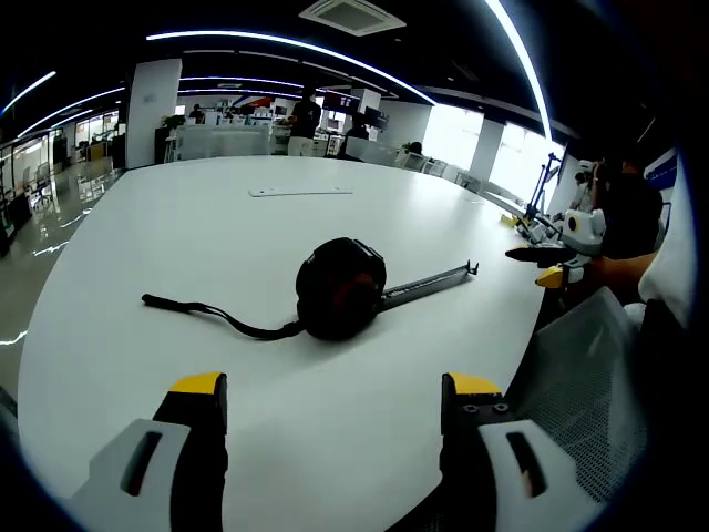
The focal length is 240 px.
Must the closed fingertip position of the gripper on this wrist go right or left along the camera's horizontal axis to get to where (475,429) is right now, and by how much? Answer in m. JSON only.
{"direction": "right", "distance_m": 0.044}

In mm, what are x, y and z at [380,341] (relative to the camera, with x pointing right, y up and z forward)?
(34, -72, 226)

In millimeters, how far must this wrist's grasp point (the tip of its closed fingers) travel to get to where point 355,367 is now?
85

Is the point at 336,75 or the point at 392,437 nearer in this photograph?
the point at 392,437

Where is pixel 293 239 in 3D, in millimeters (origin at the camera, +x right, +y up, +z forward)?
(-83, 48, 356)

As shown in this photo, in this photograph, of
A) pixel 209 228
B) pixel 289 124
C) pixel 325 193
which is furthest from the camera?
pixel 289 124

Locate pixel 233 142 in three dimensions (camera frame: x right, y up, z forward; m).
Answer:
(-0.539, 0.611, 0.899)

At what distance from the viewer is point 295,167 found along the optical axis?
824 mm

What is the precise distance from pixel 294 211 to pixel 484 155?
5.898 metres

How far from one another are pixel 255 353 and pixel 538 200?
234.2cm

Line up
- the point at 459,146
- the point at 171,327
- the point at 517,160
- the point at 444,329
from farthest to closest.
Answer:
the point at 459,146 → the point at 517,160 → the point at 444,329 → the point at 171,327

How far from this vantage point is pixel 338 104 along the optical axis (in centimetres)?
310.6

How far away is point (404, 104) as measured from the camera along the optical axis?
553.2 centimetres

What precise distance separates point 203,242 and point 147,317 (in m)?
0.156

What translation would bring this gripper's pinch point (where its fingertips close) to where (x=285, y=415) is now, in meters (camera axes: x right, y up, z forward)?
(-0.049, -0.048, 0.029)

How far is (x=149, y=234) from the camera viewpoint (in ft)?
0.922

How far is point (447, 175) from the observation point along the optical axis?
5.033 meters

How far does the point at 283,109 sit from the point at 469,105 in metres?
5.184

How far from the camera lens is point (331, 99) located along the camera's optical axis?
9.964ft

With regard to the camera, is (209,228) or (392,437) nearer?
(392,437)

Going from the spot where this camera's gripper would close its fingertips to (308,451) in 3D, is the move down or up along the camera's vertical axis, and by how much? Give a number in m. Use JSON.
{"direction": "down", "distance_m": 0.067}

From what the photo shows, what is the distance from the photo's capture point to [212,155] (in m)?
0.859

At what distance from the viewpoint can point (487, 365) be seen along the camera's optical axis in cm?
21.9

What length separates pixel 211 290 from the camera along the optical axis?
0.746 ft

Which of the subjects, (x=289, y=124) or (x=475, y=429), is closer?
(x=475, y=429)

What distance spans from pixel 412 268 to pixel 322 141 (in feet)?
11.567

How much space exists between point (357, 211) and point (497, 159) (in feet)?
18.646
